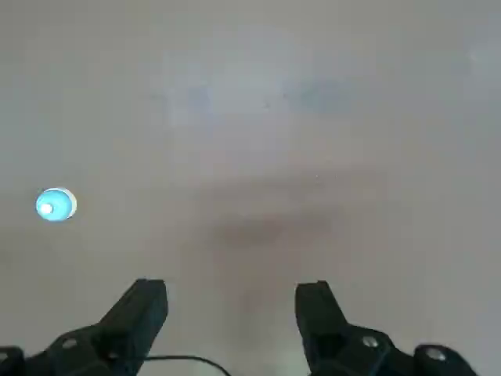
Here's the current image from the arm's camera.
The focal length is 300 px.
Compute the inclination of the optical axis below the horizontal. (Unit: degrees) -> 79
